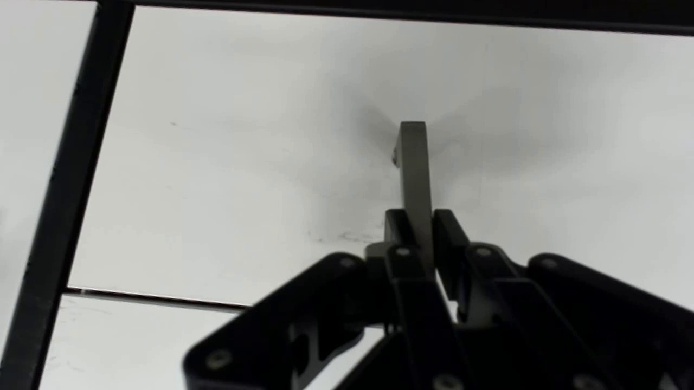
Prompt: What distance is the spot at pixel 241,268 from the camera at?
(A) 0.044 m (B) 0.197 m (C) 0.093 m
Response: (B) 0.197 m

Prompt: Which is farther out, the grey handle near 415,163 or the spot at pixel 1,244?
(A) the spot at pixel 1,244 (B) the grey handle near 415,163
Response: (A) the spot at pixel 1,244

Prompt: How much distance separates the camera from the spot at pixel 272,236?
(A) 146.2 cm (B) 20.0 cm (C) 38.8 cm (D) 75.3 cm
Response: (B) 20.0 cm

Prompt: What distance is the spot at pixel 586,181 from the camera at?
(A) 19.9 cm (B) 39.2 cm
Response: (A) 19.9 cm

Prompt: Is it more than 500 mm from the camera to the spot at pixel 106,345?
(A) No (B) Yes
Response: (A) No

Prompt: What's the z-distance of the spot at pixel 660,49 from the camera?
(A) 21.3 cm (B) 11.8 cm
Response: (A) 21.3 cm

